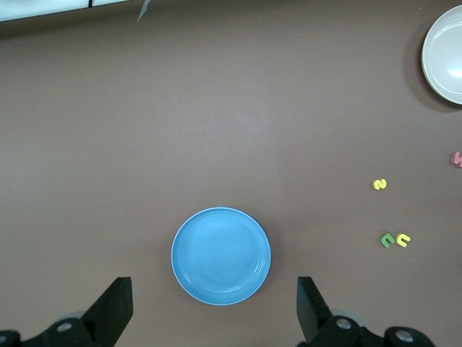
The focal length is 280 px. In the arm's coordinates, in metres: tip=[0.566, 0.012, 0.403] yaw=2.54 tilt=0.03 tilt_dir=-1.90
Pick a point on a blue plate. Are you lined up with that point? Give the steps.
Blue plate: at (221, 256)
Where the gripper would land: (230, 196)
Gap right in the image ≈ -0.022 m
Gap up in the image ≈ -0.124 m
Image right, in the arm's axes = (cos(yaw), sin(yaw)) = (cos(2.54), sin(2.54)) = (-0.824, 0.566)
Image up, in the arm's axes = (-sin(yaw), cos(yaw)) = (-0.566, -0.824)
Move = gap right × image right + gap up × image up = -0.022 × (-0.824, 0.566) + (-0.124) × (-0.566, -0.824) = (0.088, 0.090) m
New position = tip + move = (0.566, 0.012) + (0.088, 0.090) = (0.654, 0.102) m
Distance to move = √(0.088² + 0.090²) = 0.126 m
Lined up (within 0.02 m)? 0.126 ≥ 0.02, so no
